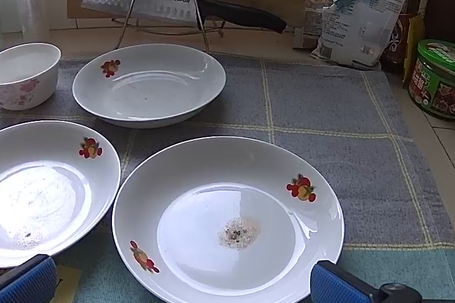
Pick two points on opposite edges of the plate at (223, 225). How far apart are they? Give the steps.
Physical size ≈ 17.8 cm
Edges: (112, 227), (343, 227)
Apparent size = 343 - 112 = 231 px
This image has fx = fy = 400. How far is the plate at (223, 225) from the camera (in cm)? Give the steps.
Distance from the camera = focal length × physical size / apparent size = 400 × 17.8 / 231 = 30.8 cm
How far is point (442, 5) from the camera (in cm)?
45.2
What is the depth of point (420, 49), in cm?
43.7
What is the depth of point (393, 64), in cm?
52.6
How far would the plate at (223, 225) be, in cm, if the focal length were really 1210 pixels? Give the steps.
Distance from the camera = focal length × physical size / apparent size = 1210 × 17.8 / 231 = 93.2 cm
